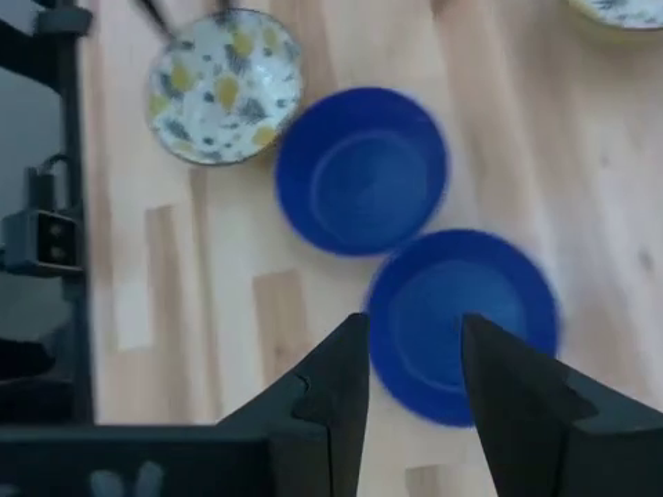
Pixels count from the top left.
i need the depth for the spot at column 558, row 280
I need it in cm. 29.3 cm
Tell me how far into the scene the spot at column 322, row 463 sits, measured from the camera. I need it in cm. 5.5 cm
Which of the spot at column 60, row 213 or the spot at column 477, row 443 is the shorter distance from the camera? The spot at column 477, row 443
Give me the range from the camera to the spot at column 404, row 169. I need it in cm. 33.3 cm
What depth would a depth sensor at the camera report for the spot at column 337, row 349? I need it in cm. 8.4 cm
